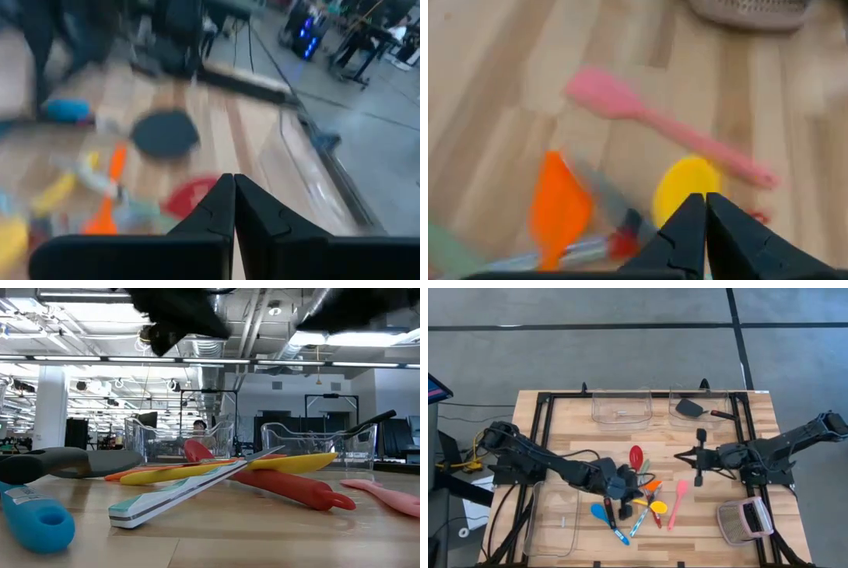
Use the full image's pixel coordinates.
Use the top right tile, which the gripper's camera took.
[INFO] distance, fingertips to the yellow spoon at pixel column 689, row 184: 13 cm.
